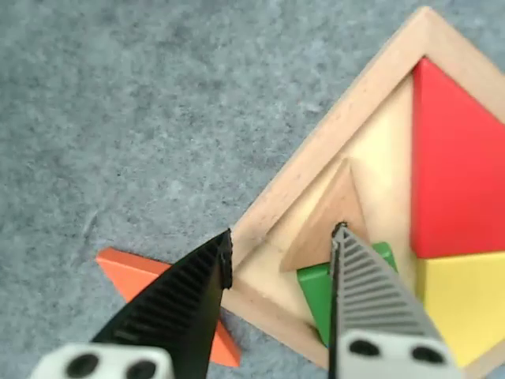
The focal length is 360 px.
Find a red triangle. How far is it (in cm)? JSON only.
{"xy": [458, 138], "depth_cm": 11.0}
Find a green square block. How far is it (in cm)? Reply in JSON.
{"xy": [314, 279], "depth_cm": 13.1}
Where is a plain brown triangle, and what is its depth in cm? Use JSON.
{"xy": [309, 249], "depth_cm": 12.8}
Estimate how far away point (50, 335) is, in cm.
16.2
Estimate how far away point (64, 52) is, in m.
0.12
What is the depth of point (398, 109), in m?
0.11
